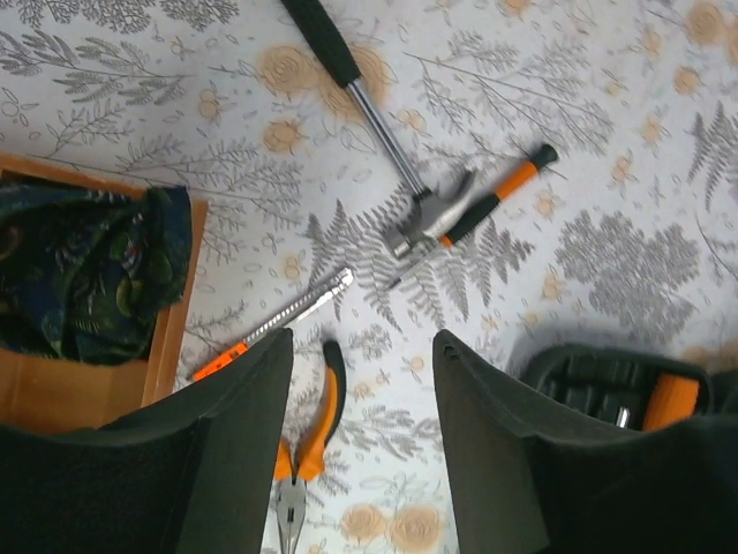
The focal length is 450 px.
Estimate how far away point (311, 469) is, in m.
0.288
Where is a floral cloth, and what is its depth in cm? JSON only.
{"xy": [93, 260], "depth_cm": 20.2}
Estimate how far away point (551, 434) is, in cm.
6.8
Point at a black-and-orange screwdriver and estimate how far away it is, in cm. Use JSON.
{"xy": [544, 156], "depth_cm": 29.1}
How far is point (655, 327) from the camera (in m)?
0.338
